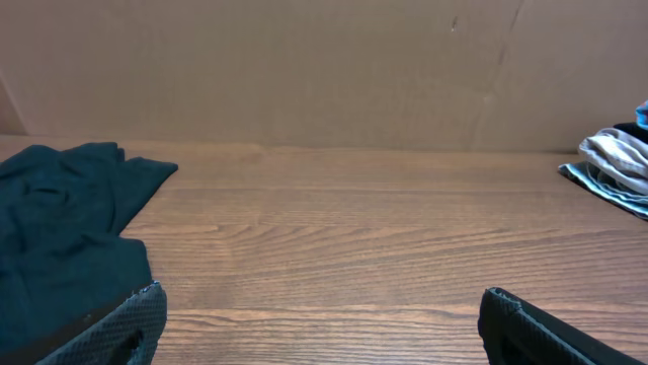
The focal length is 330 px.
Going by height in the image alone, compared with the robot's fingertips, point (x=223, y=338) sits lower.
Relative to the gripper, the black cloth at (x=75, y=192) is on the left.
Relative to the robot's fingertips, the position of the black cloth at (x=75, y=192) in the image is higher.
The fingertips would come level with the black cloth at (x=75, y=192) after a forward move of 288 millimeters.
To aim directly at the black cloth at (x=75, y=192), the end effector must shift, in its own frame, down.
